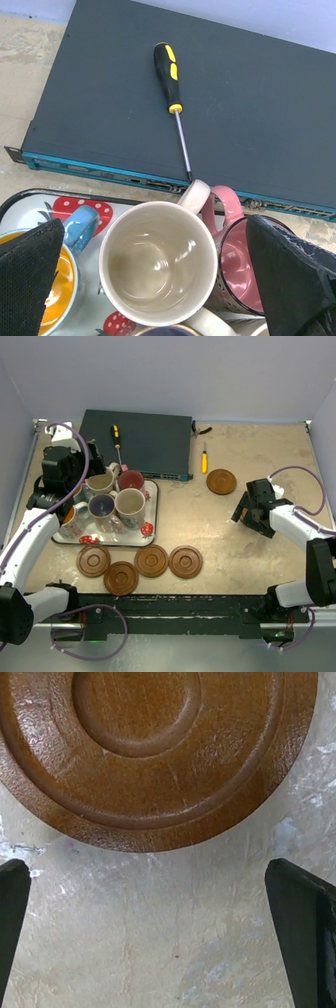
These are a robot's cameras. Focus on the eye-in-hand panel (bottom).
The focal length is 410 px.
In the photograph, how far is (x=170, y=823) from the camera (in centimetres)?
14.6

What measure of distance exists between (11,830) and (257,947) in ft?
0.374

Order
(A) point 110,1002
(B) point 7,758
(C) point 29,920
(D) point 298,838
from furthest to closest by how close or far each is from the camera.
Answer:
(A) point 110,1002 → (C) point 29,920 → (D) point 298,838 → (B) point 7,758

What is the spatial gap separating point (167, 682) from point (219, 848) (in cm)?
6.5

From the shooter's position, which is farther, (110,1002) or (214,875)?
(110,1002)

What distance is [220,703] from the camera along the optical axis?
0.129 m

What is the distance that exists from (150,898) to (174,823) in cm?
4.0

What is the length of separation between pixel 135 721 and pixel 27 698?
0.035 meters

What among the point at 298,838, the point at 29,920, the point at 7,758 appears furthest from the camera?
the point at 29,920

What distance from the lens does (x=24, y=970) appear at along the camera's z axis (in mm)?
191

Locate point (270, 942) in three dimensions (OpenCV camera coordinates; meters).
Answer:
(0.043, 0.044, 0.179)

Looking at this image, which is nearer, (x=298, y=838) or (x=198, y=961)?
(x=298, y=838)

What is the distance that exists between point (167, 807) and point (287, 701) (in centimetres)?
5.1

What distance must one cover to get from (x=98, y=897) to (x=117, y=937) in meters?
0.022

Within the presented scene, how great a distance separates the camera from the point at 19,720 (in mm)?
131

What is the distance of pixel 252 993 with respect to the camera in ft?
0.632

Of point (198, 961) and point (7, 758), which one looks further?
point (198, 961)

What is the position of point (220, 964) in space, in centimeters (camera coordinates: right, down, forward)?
(2.3, 5.5, 18.5)

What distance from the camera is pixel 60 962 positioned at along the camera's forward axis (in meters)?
0.188

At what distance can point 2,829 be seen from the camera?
159mm

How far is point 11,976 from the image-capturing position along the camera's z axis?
0.634 ft

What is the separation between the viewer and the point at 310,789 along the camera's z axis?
0.486 feet

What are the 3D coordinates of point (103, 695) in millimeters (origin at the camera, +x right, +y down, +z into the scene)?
(-21, -47, 131)
